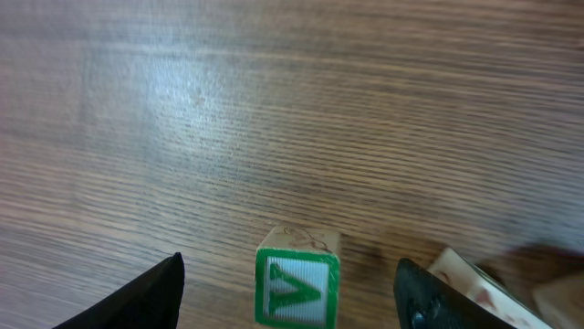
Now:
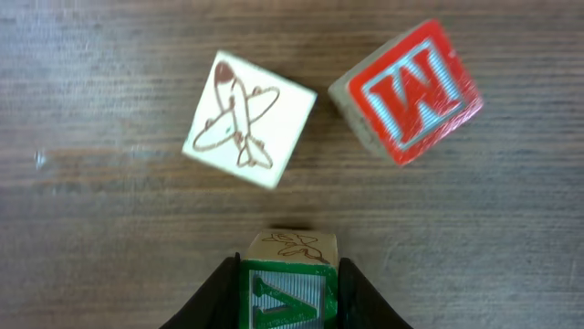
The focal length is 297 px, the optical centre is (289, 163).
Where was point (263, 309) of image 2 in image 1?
moved
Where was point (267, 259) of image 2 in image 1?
moved
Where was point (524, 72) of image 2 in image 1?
out of view
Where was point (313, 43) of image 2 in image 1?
[528, 247]
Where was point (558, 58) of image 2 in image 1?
out of view
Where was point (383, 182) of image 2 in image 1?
out of view
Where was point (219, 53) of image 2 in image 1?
[480, 280]
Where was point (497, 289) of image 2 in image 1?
out of view
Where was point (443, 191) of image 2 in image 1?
out of view
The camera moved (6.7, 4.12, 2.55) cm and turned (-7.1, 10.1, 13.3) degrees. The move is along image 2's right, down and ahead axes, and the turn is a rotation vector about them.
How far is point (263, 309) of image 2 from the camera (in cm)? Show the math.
Same point in image 1: it moved, so can't triangulate
Depth by eye ~ 8.7 cm
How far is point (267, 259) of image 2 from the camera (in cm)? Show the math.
Same point in image 1: it moved, so can't triangulate
Depth by eye ~ 8.7 cm
